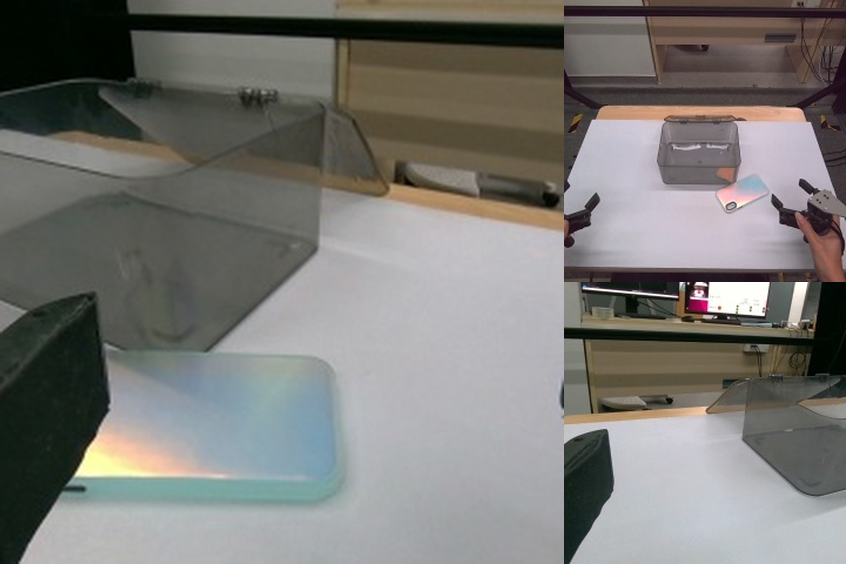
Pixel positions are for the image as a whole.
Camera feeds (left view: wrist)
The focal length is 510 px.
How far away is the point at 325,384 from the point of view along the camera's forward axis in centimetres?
24.0

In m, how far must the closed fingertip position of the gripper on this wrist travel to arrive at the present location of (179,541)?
0.111

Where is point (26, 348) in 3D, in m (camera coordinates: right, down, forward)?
(-0.036, 0.009, 0.071)

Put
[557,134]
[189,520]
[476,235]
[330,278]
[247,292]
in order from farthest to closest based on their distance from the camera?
1. [557,134]
2. [476,235]
3. [330,278]
4. [247,292]
5. [189,520]

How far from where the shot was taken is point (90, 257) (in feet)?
0.784

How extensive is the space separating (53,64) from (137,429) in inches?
47.96

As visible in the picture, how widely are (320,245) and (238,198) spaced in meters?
0.128

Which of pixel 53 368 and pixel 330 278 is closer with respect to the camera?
pixel 53 368

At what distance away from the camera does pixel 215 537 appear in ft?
0.573

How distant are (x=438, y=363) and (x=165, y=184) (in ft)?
0.507

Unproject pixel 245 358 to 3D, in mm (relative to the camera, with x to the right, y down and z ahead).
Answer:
(-18, 38, 256)

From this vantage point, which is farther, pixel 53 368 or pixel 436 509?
pixel 436 509

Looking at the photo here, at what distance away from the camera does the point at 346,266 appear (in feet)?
1.112

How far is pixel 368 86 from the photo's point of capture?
1426 millimetres

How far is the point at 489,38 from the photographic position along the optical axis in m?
0.980

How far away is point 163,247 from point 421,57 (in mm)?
1296

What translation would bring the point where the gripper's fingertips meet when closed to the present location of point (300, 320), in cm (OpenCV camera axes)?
(0.0, 1.5, 17.2)

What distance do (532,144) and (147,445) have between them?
4.407 ft

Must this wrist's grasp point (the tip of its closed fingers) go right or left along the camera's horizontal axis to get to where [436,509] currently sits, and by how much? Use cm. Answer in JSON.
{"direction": "right", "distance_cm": 4.5}

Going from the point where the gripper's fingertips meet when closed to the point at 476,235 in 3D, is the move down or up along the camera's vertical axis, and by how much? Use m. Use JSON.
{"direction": "up", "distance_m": 0.040}

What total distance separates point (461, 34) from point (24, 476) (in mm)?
1132

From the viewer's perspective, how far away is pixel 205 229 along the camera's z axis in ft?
0.753

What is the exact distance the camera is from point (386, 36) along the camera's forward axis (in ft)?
3.503

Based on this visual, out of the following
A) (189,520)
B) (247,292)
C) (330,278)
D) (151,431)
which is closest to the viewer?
(189,520)

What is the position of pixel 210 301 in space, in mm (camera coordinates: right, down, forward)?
(-35, 10, 251)

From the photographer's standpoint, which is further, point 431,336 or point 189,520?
point 431,336

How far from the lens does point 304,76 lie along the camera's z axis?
1.461 m
